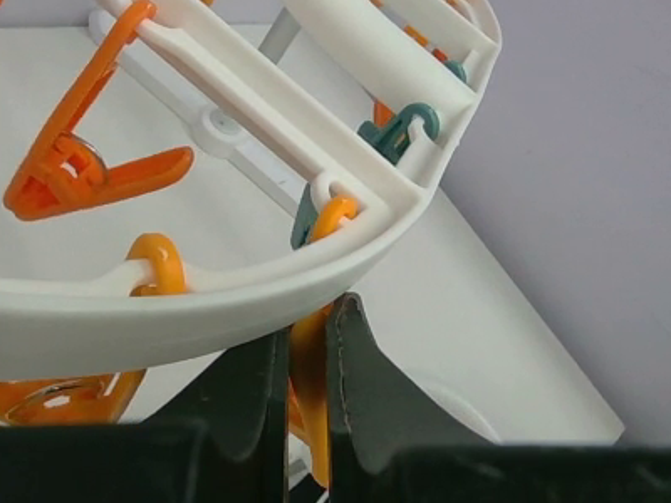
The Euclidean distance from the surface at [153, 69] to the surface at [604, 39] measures 507mm.
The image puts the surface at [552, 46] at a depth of 784mm.
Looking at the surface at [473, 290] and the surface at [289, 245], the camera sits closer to the surface at [289, 245].
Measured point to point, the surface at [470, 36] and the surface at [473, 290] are 583mm apart.
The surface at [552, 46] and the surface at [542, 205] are 197mm apart.
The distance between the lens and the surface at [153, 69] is 693mm.
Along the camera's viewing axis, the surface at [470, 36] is 257mm out.
